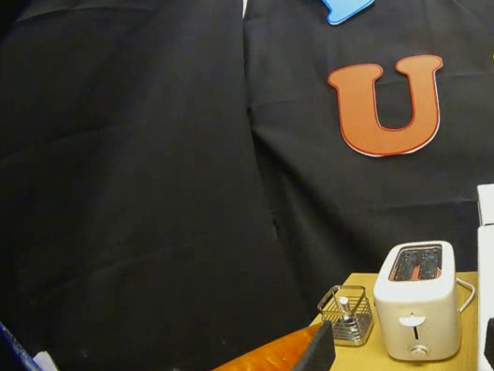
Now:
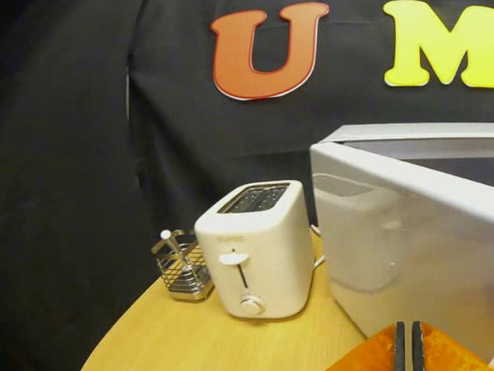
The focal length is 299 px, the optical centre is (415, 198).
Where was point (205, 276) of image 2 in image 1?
[364, 325]
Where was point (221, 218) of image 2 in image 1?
[396, 286]
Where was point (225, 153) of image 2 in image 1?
[363, 207]
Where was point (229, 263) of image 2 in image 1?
[408, 325]
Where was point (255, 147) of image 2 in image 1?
[392, 199]
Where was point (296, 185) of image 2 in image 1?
[447, 246]
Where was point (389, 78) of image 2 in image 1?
out of view
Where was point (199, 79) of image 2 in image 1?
[326, 134]
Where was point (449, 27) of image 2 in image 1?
out of view
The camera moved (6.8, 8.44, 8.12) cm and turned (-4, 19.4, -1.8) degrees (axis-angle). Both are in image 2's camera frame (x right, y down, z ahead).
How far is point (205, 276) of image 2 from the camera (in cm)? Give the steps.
Match in image 1: (364, 325)
Lens distortion: too large to triangulate
Estimated depth: about 37.1 cm
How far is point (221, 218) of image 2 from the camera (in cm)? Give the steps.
Match in image 1: (396, 286)
Lens distortion: too large to triangulate
Estimated depth: about 30.9 cm
